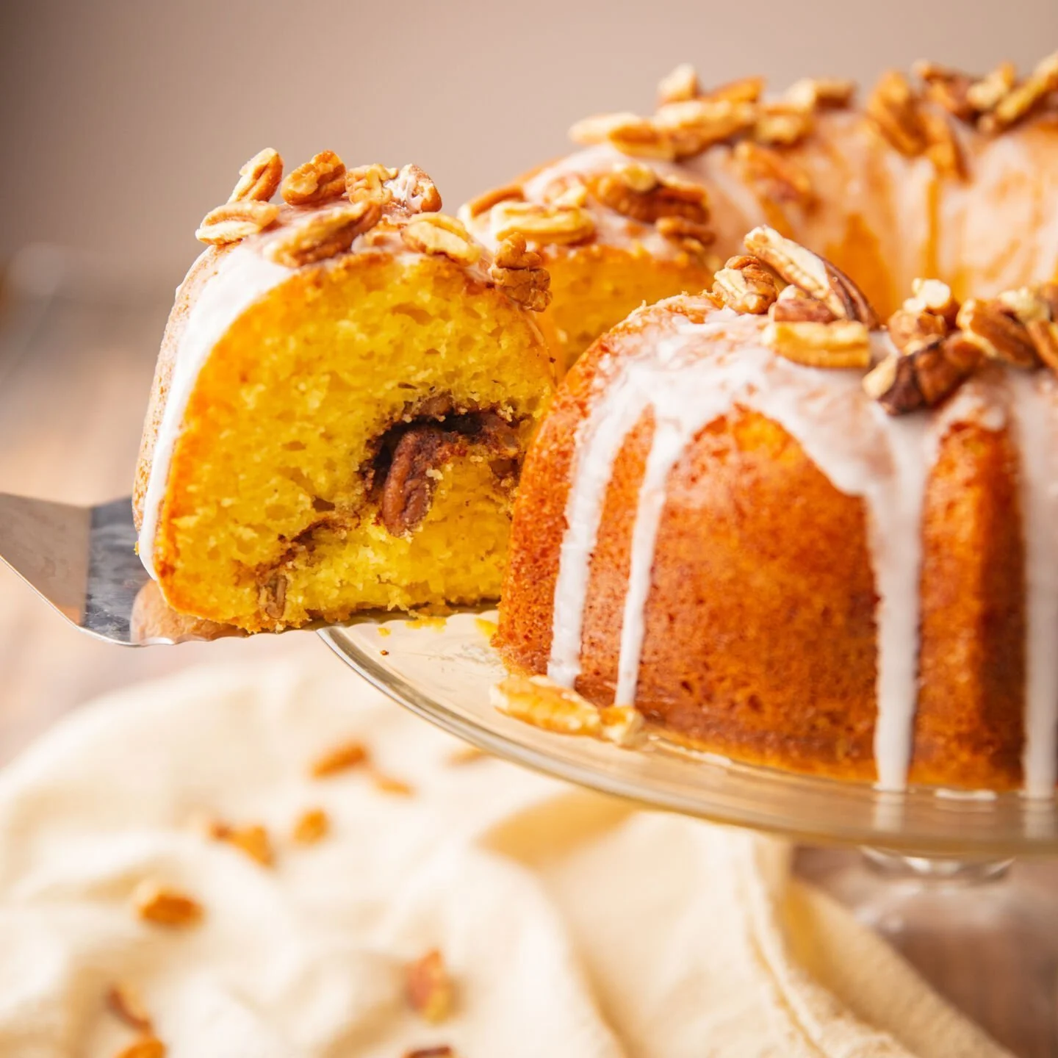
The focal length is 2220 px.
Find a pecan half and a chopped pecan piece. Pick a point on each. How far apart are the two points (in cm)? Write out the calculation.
Pecan half: pixel (812, 274), depth: about 41.1 cm
Chopped pecan piece: pixel (564, 710), depth: about 40.4 cm
Difference across the image: about 9.2 cm
Depth difference = 41.1 - 40.4 = 0.7 cm
Total distance = sqrt(difference across the image^2 + depth difference^2) = sqrt(9.2^2 + 0.7^2) = 9.2 cm
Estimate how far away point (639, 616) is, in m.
0.41
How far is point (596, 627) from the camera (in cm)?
41.7
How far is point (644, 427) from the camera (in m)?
0.41
